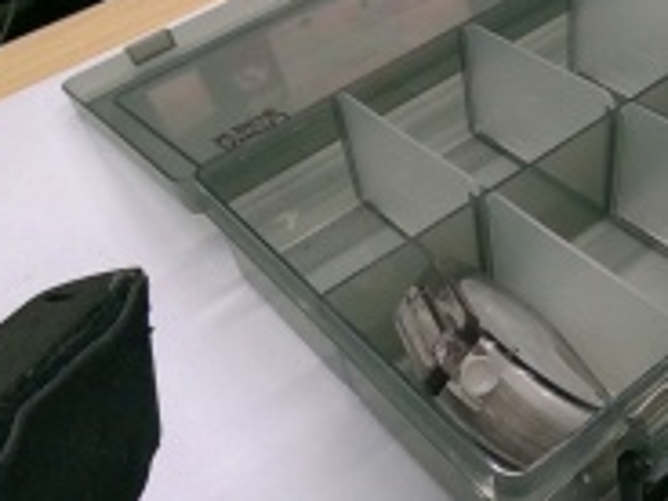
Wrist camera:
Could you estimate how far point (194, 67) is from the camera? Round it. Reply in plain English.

I'd say 34 centimeters.

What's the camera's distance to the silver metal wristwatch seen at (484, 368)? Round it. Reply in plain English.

Close to 15 centimeters.

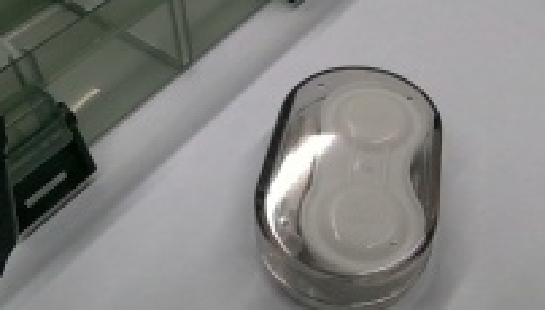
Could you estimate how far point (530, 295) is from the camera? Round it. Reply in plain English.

I'd say 14 centimeters.

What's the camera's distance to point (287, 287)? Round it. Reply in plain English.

Close to 13 centimeters.

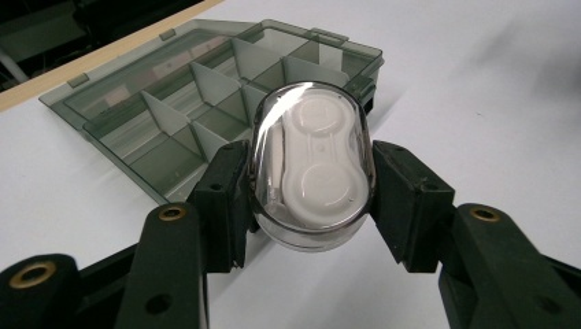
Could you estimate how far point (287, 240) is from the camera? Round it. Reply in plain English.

I'd say 8 centimeters.

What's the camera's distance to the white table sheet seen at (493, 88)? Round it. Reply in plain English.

Close to 26 centimeters.

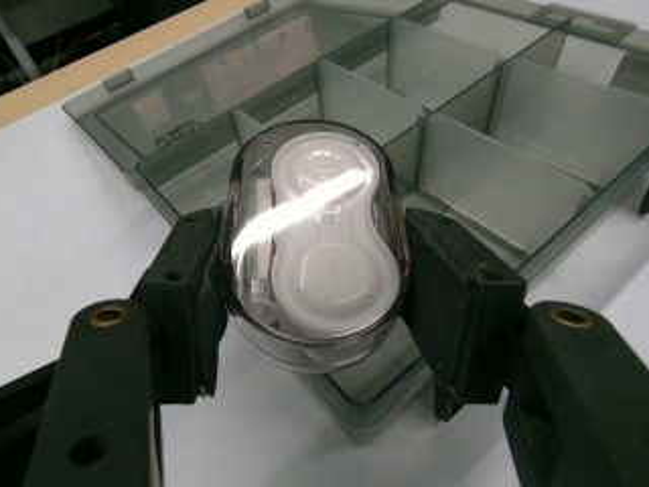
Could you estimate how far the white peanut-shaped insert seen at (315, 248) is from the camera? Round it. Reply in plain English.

I'd say 9 centimeters.

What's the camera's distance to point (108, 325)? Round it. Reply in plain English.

Close to 7 centimeters.

